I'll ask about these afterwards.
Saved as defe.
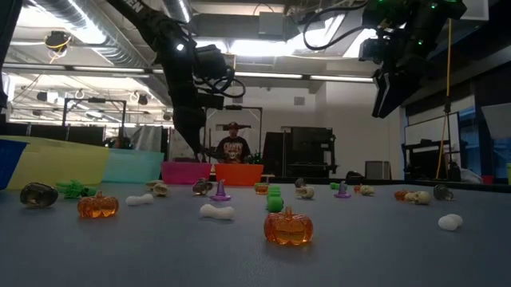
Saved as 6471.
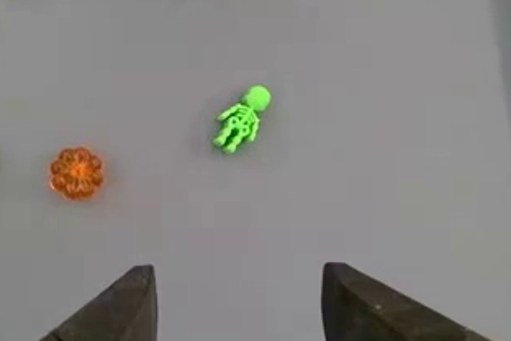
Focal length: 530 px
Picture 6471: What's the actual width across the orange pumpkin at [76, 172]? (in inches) 0.9 inches
